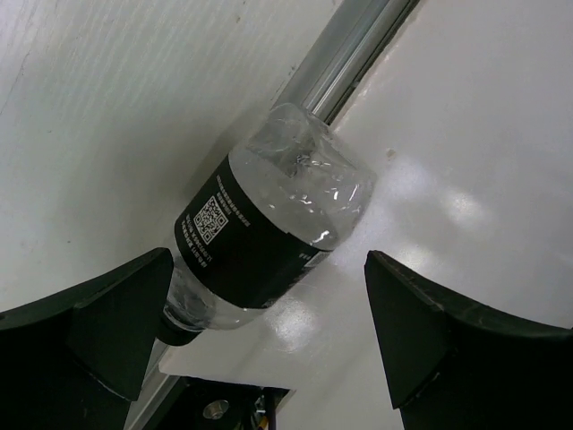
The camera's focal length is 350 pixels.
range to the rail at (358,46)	0.175 metres
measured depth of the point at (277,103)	0.173 metres
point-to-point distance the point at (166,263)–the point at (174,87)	0.075 metres
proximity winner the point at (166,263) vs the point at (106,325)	the point at (106,325)
